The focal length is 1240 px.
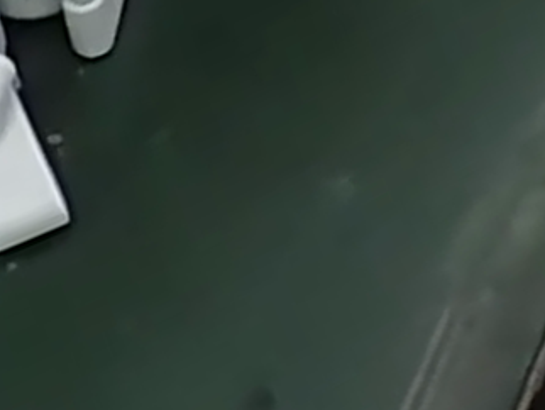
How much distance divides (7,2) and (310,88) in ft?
0.567

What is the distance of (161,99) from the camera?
656 millimetres

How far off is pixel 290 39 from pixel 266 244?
0.175 m

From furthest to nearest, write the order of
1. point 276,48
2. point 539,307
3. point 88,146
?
point 276,48 > point 88,146 > point 539,307

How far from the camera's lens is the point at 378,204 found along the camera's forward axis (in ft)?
1.932

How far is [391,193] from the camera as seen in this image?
1.940 ft

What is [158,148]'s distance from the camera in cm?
61.5

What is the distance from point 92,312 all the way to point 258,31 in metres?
0.225

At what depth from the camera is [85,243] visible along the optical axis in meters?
0.586

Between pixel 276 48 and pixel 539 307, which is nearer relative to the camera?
pixel 539 307

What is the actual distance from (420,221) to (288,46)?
6.37 inches

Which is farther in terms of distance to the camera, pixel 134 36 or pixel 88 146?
pixel 134 36

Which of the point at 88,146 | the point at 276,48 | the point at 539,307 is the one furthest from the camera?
the point at 276,48

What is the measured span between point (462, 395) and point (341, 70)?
0.639ft

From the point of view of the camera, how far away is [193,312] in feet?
1.862

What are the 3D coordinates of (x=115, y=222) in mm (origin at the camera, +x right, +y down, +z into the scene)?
(-73, 8, 584)

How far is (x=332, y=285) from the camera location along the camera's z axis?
571 mm

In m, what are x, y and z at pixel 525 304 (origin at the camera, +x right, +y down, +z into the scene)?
(0.115, 0.045, 0.564)

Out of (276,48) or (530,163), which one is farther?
(276,48)

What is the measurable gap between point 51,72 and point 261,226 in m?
0.164

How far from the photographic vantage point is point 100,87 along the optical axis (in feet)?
2.184

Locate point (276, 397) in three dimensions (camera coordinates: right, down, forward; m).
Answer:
(0.002, 0.084, 0.551)

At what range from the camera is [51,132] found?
637 millimetres
